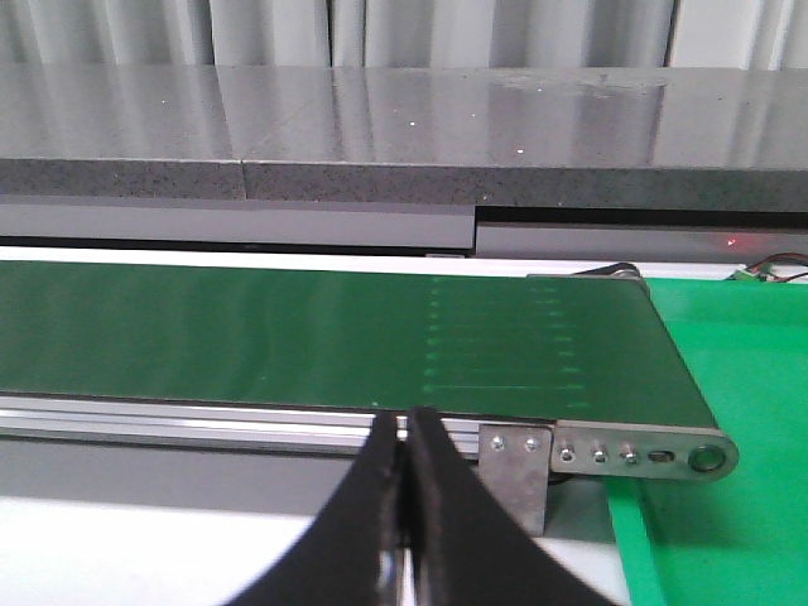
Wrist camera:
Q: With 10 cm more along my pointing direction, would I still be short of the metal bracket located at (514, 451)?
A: Yes.
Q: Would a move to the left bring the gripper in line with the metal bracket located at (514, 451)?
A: No.
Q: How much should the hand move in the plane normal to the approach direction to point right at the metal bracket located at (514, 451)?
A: 5.1 cm to the right, then 10.3 cm down.
